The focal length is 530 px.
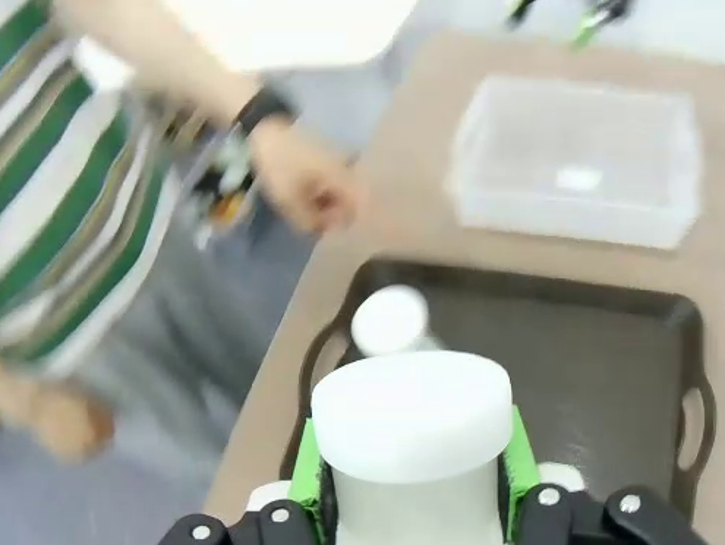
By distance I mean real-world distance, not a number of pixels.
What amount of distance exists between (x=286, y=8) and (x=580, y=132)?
0.841m

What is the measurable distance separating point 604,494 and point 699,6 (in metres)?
1.332

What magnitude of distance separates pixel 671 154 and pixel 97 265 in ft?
2.534

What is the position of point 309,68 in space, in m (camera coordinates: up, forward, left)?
(0.408, 1.006, 0.108)

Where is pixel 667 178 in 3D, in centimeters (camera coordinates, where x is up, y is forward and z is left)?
(13.1, 62.3, -40.5)

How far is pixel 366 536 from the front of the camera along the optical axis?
0.114 m

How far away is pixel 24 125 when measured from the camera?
48.6 centimetres

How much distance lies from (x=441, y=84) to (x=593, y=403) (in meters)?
0.570

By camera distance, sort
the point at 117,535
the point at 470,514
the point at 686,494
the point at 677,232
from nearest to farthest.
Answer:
the point at 470,514 → the point at 686,494 → the point at 677,232 → the point at 117,535

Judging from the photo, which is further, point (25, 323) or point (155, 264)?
point (155, 264)

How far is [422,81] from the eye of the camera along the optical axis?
84.4cm

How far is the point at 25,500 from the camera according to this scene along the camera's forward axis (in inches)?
59.70

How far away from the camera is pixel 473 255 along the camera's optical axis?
622 mm

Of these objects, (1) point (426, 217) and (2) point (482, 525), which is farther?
(1) point (426, 217)

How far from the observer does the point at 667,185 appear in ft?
2.012

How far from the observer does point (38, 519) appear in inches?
57.69

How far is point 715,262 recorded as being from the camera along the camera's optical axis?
0.536m

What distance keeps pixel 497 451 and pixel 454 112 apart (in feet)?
2.408

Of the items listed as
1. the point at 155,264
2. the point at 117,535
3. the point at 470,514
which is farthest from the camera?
the point at 117,535

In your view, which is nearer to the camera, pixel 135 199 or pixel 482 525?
pixel 482 525

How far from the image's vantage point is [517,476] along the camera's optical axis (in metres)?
0.109

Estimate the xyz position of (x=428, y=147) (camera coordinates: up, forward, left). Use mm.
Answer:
(181, 746, -93)

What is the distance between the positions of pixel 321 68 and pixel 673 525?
1.028 metres
